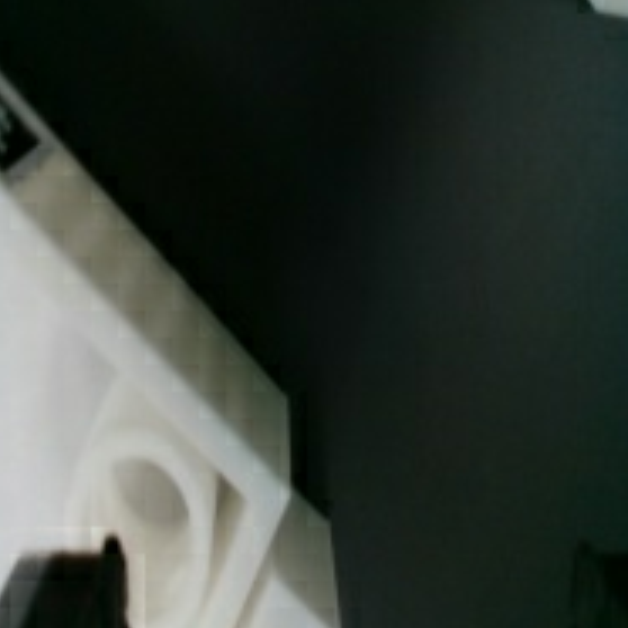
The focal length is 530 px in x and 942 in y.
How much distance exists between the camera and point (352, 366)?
152 millimetres

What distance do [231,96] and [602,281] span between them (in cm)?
10.8

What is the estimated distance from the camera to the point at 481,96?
0.140 meters

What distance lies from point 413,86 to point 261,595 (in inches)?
3.22

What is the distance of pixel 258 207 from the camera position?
0.141 meters

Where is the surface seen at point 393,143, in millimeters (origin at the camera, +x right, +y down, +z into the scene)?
(21, -25, 140)

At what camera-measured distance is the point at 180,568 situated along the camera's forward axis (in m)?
0.132

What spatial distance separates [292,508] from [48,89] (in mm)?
88

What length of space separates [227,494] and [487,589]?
0.089 metres

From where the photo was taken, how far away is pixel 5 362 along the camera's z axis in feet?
0.469

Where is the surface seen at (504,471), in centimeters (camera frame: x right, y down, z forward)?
(5.8, 2.7, 16.2)

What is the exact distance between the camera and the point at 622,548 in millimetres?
171

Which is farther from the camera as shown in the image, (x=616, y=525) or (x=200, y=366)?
(x=616, y=525)

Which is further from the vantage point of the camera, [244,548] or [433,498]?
[433,498]

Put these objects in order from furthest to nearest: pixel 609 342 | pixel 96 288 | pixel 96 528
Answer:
pixel 609 342, pixel 96 528, pixel 96 288

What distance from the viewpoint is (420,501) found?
0.162m

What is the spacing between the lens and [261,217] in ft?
0.465

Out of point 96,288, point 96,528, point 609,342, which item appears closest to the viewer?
point 96,288

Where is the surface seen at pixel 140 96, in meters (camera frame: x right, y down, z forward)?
(-0.044, -0.031, 0.134)

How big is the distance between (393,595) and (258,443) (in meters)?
0.066

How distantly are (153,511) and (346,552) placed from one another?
58mm

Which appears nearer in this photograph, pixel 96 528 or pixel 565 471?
pixel 96 528

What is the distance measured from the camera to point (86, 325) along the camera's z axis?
0.368 feet
